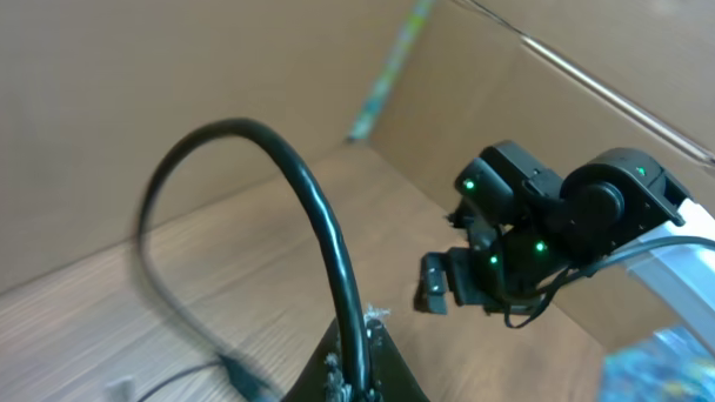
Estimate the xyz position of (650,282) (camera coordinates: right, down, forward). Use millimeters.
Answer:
(220, 61, 281)

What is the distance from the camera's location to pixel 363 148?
106.0cm

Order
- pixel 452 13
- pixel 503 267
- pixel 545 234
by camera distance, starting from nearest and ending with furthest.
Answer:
1. pixel 545 234
2. pixel 503 267
3. pixel 452 13

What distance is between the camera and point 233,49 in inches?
21.31

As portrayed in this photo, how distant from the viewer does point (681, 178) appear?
0.673m

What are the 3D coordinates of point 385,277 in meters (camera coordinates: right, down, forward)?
(0.056, 0.157, 0.780)

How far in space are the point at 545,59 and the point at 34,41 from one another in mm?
772

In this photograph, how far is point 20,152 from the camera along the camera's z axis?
415mm

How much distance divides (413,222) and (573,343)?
0.452 m

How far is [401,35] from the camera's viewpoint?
34.73 inches

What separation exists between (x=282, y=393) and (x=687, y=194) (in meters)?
0.541

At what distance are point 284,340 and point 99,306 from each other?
0.272 meters

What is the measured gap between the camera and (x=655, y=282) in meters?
0.279

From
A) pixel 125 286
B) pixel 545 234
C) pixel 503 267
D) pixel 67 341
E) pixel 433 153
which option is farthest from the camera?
pixel 433 153

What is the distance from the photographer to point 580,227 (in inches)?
11.44

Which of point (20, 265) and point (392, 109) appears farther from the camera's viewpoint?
point (392, 109)

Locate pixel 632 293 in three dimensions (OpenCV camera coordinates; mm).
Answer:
(586, 197, 800)

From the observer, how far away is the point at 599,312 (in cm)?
85.7

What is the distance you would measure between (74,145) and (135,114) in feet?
0.255

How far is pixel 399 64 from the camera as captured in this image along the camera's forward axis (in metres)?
0.921

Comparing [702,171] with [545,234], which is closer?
[545,234]

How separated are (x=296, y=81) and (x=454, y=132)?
1.295ft

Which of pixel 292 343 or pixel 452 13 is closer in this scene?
pixel 292 343
